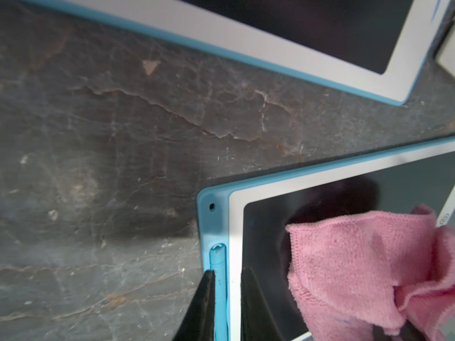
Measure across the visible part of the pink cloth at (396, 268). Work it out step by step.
Actual size ~ 8.8 cm
Edges: (396, 213), (396, 335)
Apparent size = 335 - 213 = 122 px
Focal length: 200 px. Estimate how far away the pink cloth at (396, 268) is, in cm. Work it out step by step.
Depth = focal length * actual size / apparent size = 200 * 8.8 / 122 = 14.4 cm
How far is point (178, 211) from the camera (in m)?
0.101
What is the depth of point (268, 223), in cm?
12.5
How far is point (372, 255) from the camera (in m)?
0.133
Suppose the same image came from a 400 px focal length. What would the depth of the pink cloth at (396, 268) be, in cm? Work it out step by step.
Depth = focal length * actual size / apparent size = 400 * 8.8 / 122 = 28.9 cm
